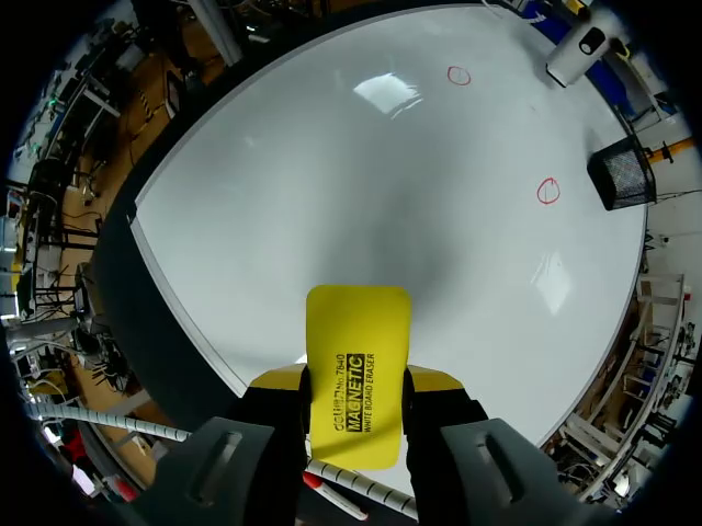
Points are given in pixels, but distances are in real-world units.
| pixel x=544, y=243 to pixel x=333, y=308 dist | 0.209 m |
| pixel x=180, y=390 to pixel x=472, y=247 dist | 0.320 m |
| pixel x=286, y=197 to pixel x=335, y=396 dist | 0.145 m |
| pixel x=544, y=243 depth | 0.169 m |
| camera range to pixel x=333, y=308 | 0.097 m |
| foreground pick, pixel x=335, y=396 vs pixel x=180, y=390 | pixel x=335, y=396 |
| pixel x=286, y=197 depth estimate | 0.171 m |
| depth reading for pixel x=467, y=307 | 0.169 m |
